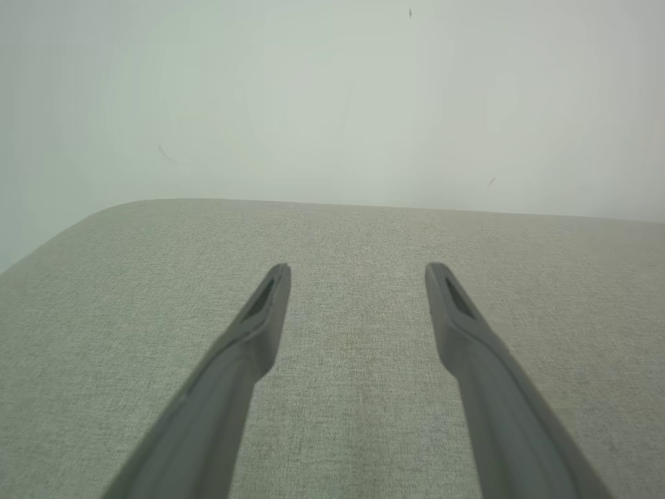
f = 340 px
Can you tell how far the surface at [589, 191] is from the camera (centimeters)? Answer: 61.0 cm
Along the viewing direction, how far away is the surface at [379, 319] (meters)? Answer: 0.253 m
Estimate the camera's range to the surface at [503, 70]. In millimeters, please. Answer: 525 mm
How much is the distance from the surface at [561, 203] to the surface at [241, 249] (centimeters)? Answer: 62.3 cm
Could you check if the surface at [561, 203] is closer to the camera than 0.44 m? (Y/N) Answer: N
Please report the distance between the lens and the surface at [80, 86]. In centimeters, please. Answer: 55.5 cm
